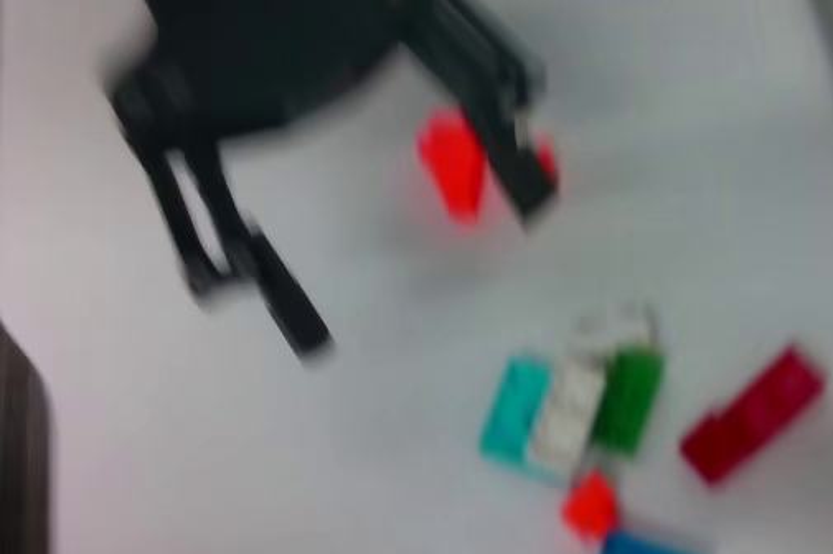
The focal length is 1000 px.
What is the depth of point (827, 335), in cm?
31.4
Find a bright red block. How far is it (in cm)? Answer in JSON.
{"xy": [731, 436], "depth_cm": 29.4}
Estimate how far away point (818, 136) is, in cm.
34.3
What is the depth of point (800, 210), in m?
0.333
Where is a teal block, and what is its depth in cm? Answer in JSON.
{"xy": [525, 381], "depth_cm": 30.5}
